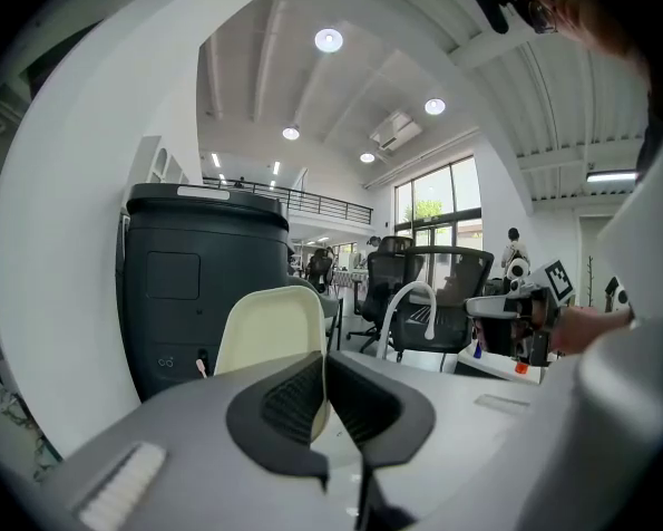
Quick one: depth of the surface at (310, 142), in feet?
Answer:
18.1 feet
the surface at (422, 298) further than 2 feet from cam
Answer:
yes
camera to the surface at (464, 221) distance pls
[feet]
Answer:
14.1 feet
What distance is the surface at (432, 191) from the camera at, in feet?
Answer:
17.0 feet
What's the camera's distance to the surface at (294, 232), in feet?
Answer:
20.2 feet
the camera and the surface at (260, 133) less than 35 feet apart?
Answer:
yes
